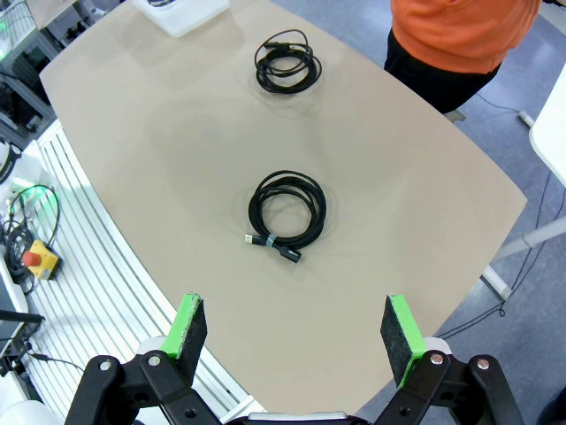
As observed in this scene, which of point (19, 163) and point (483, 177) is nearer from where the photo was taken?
point (483, 177)

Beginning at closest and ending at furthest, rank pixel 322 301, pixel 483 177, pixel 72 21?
pixel 322 301
pixel 483 177
pixel 72 21

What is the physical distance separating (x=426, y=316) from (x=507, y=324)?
45.38 inches

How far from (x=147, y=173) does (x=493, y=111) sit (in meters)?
1.807

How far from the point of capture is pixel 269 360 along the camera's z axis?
1.535 ft

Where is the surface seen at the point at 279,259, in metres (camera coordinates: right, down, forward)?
(-0.007, 0.064, 0.511)

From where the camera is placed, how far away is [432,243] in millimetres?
495

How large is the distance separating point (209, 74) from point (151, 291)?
1.597ft

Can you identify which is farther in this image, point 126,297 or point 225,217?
point 126,297

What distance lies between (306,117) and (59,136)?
79.6cm

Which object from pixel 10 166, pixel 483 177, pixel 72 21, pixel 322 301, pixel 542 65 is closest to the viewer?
pixel 322 301

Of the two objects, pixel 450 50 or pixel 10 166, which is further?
pixel 10 166

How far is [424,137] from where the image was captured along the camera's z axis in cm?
54.9

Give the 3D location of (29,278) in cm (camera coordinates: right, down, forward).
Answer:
(-71.9, 16.7, 70.0)

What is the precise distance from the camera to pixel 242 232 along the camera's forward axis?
529 mm

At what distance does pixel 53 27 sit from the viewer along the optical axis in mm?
2077

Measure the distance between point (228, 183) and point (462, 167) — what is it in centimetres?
42.5

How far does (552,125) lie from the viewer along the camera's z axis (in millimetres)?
545

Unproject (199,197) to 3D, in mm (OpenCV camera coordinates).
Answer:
(-149, -37, 553)

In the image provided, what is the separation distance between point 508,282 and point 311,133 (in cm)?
130.5

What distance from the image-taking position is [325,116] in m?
0.577

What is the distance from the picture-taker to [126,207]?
0.563 m

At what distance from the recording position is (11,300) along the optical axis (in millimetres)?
615
